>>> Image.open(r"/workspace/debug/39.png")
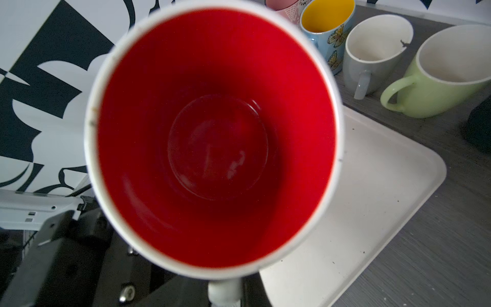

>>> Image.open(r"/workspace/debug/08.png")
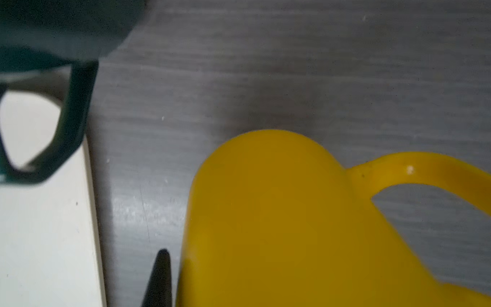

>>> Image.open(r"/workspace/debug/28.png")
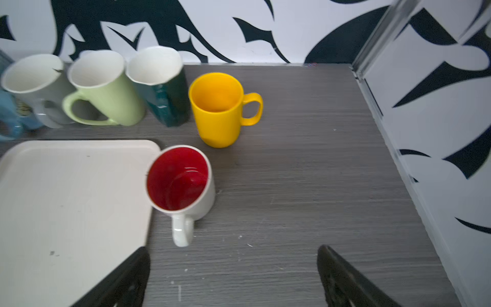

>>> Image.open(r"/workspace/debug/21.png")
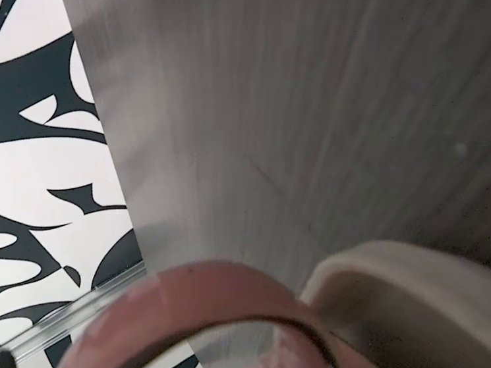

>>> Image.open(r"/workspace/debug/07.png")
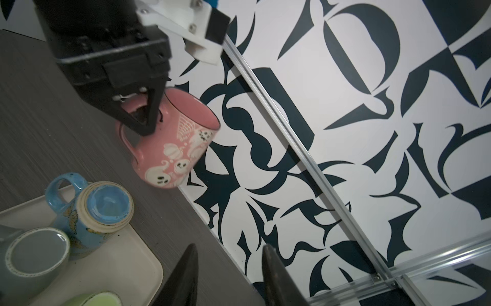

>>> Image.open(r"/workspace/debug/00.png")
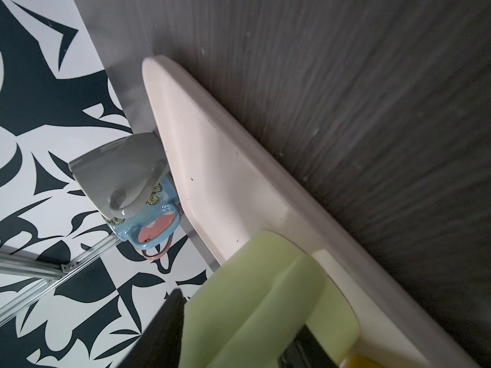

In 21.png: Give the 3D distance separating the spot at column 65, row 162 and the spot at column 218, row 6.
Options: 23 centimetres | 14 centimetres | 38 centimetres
38 centimetres
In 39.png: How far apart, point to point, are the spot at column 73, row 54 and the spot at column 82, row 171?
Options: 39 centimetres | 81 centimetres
39 centimetres
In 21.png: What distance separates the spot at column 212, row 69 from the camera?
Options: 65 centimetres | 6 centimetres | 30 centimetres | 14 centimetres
14 centimetres
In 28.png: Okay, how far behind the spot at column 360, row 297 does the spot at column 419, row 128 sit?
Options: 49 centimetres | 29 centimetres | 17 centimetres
29 centimetres
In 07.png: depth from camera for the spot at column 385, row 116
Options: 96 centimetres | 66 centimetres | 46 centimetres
46 centimetres
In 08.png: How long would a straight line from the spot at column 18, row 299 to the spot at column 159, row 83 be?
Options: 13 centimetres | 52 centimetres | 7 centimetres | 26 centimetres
26 centimetres
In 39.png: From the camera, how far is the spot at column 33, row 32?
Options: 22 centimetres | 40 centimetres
40 centimetres
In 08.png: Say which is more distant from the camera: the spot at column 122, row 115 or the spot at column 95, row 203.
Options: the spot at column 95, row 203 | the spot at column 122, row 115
the spot at column 95, row 203
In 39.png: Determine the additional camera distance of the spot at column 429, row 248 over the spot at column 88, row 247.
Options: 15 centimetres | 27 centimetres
15 centimetres
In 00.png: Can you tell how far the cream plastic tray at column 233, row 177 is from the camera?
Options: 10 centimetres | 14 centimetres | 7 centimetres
14 centimetres
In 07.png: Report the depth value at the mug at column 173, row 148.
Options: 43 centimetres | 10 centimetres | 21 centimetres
21 centimetres
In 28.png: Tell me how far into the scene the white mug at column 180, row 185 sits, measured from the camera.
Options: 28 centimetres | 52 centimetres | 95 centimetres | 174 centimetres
28 centimetres
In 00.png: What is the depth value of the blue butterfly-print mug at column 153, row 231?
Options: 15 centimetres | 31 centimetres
31 centimetres
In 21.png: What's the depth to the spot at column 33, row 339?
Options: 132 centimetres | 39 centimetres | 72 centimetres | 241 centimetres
72 centimetres
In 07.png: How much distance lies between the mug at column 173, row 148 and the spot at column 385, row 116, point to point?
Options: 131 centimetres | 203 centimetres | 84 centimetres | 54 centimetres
54 centimetres
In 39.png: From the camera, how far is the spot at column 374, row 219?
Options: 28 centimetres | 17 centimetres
28 centimetres
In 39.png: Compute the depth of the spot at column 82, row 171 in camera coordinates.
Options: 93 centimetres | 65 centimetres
65 centimetres
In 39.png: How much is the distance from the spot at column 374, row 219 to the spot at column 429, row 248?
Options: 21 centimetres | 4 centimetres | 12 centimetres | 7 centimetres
7 centimetres
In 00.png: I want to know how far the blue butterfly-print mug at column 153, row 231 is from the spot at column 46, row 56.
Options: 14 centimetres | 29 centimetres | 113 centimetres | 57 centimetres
29 centimetres
